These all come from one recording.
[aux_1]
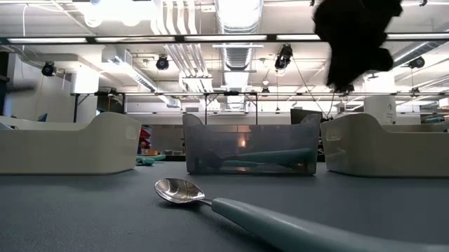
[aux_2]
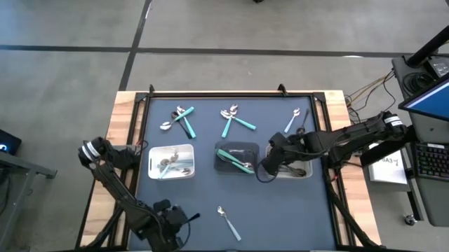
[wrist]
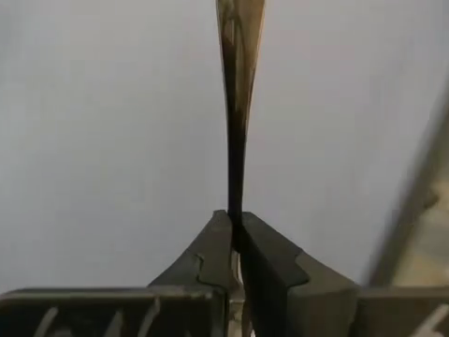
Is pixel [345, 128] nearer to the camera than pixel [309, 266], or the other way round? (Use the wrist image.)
pixel [309, 266]

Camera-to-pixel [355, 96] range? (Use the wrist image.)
165 mm

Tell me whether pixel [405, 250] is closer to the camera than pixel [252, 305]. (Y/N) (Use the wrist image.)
N

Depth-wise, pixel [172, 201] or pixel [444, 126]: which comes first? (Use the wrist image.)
pixel [172, 201]

